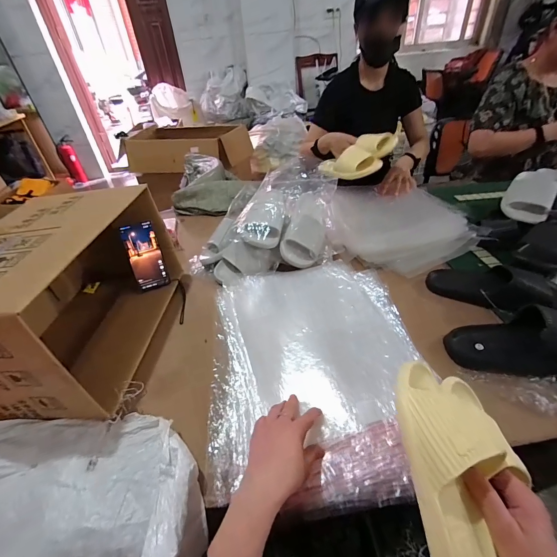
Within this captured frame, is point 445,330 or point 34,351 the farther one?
point 445,330

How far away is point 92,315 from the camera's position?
676 mm

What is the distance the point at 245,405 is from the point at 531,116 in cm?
157.0

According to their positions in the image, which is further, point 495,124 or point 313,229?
point 495,124

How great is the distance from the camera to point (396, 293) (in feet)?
2.358

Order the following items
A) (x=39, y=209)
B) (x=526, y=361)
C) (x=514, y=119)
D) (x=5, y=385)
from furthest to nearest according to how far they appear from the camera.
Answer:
(x=514, y=119)
(x=39, y=209)
(x=526, y=361)
(x=5, y=385)

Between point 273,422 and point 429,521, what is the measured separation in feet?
0.661

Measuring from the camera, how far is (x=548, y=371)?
551 millimetres

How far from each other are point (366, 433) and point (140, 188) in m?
0.644

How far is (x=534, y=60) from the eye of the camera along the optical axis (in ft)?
3.996

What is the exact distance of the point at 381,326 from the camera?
600mm

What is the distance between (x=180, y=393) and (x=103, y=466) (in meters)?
0.146

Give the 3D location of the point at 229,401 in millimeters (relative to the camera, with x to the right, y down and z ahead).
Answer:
(-83, 206, 508)

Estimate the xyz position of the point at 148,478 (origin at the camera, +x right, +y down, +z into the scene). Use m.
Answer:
(-0.187, 0.289, 0.436)

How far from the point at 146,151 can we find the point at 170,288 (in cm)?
193.2

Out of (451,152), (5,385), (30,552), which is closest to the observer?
(30,552)

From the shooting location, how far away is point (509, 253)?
774 millimetres

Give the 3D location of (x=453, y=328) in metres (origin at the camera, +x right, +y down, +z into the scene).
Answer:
(0.354, 0.101, 0.613)

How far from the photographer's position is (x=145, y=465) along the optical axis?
0.447m

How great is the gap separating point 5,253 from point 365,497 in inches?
25.88

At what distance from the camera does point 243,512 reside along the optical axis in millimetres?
329

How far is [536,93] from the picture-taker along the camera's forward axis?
3.946ft

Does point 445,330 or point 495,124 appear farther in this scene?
point 495,124
